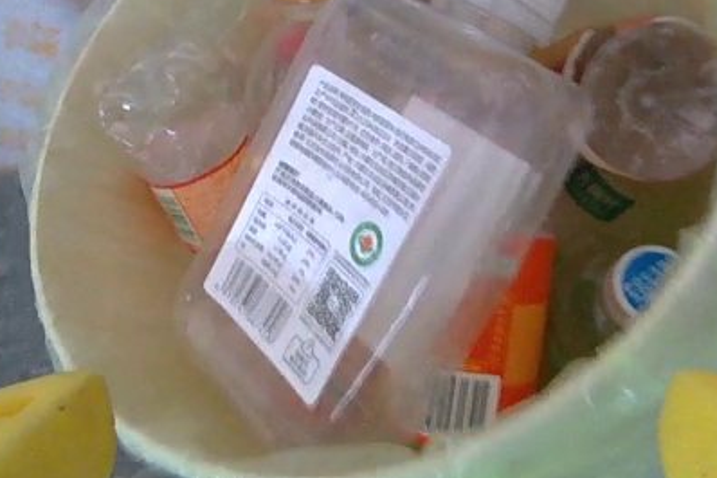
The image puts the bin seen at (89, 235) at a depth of 28 centimetres.
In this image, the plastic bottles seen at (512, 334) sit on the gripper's right.
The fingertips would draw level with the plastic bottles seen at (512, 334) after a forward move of 11 centimetres.
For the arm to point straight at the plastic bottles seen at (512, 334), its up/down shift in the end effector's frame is 9 centimetres down.
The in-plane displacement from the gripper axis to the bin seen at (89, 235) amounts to 12 centimetres to the left and 8 centimetres down.
